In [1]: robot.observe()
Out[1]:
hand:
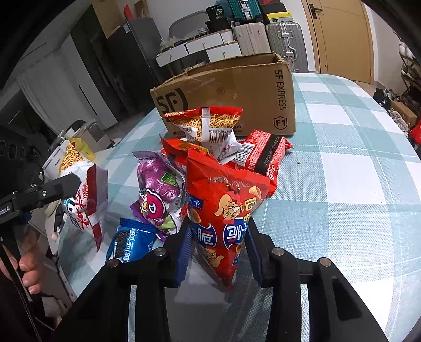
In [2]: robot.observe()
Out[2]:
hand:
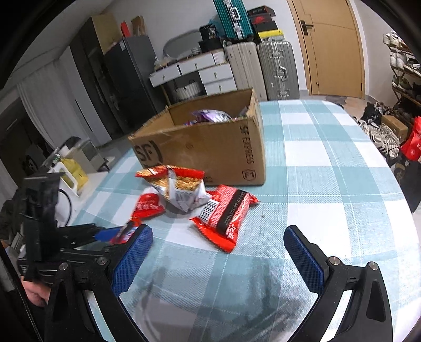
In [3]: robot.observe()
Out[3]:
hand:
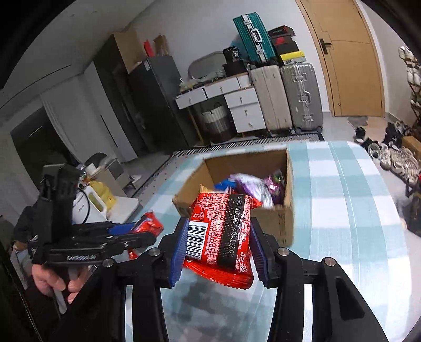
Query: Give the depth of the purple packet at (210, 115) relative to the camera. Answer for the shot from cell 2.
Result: 0.213 meters.
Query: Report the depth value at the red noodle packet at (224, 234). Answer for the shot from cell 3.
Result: 0.106 meters.
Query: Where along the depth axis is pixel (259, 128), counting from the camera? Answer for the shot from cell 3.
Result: 1.681 meters.
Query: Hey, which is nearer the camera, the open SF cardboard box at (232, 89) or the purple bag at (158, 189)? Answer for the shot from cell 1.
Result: The purple bag.
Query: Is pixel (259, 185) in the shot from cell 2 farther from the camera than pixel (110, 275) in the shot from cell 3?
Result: Yep.
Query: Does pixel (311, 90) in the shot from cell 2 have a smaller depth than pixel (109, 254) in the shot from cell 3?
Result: Nope.
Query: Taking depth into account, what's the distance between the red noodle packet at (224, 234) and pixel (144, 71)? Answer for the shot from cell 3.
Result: 2.280 meters.
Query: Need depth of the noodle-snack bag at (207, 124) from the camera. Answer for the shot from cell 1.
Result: 0.158 meters.
